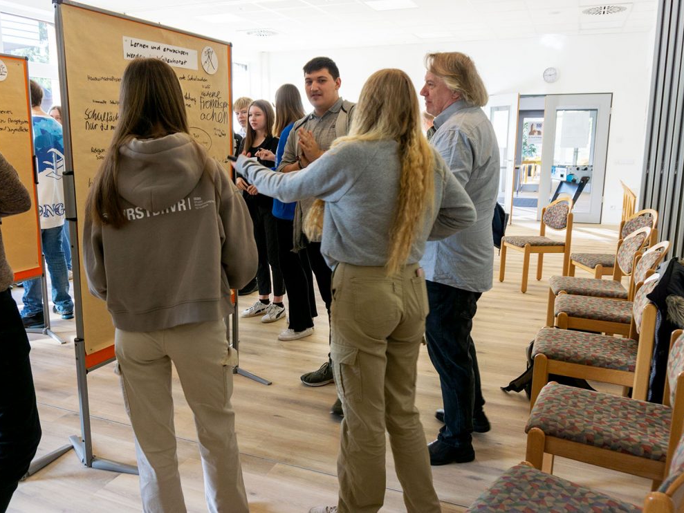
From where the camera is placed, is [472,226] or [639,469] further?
[472,226]

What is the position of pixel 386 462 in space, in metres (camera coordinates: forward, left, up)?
(2.36, -0.18, -0.85)

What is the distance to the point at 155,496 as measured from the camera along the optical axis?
5.47ft

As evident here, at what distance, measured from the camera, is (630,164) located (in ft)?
31.6

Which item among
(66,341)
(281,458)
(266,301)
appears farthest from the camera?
(266,301)

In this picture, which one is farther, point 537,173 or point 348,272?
point 537,173

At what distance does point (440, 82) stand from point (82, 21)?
1.34m

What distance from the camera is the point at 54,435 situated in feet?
8.30

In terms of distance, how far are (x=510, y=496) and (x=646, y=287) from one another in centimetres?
132

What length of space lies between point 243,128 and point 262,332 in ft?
6.19

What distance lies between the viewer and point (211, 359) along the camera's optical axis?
1.64 m

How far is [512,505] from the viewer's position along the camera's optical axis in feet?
4.42

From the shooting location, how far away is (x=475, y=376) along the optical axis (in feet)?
8.47

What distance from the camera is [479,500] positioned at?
1.37 m

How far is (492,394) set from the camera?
10.0 feet

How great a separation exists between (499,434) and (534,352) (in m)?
0.43

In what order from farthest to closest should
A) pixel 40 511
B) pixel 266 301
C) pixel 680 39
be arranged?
1. pixel 680 39
2. pixel 266 301
3. pixel 40 511

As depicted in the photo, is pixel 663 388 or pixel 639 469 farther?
pixel 663 388

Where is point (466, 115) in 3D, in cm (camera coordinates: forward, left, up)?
(213, -46, 53)

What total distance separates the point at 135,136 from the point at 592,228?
29.9 ft

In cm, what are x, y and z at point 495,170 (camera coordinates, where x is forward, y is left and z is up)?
(221, -59, 33)

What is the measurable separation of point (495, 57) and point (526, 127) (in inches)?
65.2

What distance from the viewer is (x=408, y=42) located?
10698 mm
